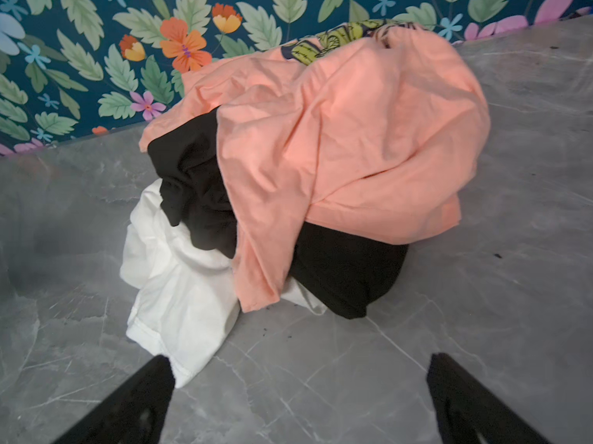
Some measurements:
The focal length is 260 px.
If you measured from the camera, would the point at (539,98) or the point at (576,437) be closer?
point at (576,437)
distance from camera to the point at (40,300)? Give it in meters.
0.335
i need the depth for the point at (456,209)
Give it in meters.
0.239
